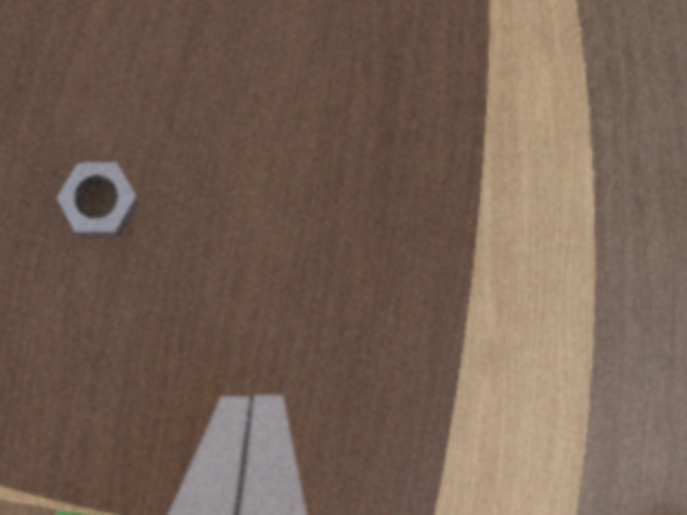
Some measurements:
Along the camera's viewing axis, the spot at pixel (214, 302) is 32.0 cm out.
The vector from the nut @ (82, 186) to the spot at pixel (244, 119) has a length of 10.4 cm.
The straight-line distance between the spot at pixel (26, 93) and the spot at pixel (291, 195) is 17.6 cm.
